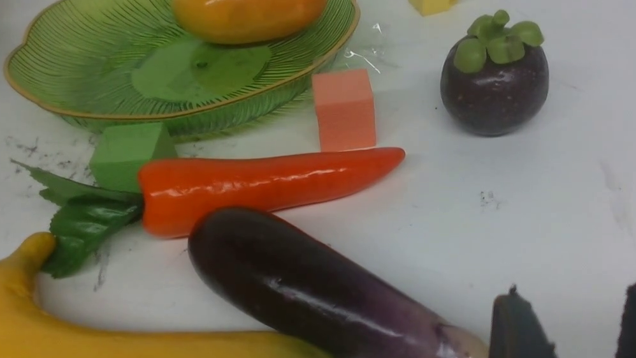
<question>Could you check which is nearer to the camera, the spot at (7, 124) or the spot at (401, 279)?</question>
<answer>spot at (401, 279)</answer>
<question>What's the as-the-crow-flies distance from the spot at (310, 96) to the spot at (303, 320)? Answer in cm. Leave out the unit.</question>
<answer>21.1</answer>
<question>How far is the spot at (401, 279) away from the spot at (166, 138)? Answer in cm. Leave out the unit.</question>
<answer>16.4</answer>
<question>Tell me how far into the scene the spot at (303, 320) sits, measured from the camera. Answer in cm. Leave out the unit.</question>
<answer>23.4</answer>
